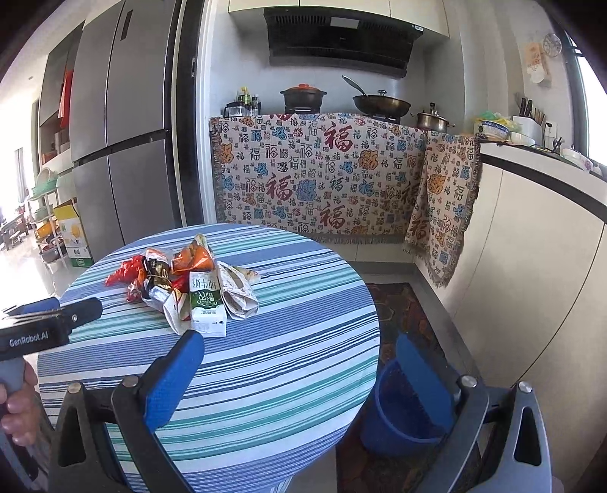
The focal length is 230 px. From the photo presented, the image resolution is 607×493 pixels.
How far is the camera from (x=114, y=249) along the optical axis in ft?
3.65

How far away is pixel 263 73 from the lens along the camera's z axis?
1143 mm

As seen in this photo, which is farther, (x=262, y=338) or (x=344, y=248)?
(x=344, y=248)

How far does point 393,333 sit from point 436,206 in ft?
1.85

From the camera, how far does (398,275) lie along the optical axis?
1.25 meters

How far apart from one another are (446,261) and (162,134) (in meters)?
1.36

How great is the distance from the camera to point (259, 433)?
18.9 cm

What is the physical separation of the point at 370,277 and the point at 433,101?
4.092 feet

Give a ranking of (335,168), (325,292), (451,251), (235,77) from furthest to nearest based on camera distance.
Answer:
(235,77) > (335,168) > (451,251) > (325,292)

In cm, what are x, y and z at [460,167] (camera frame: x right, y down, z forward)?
(61.2, -36.4, 68.0)

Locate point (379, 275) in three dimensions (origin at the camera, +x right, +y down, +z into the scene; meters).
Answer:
(0.439, 0.066, 1.228)

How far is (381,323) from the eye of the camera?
0.94 metres

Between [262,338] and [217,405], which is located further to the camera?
[262,338]

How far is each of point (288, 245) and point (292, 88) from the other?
957mm

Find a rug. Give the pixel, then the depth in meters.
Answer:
[402,307], 1.033 meters

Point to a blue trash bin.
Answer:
(398,413)

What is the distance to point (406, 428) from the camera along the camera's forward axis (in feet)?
1.68

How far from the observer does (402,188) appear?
970 mm

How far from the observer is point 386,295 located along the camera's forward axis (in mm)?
1113

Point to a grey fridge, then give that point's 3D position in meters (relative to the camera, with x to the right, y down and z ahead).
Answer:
(125, 152), at (-0.872, -0.556, 0.831)

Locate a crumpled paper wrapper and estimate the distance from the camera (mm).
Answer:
(237, 290), 320 mm
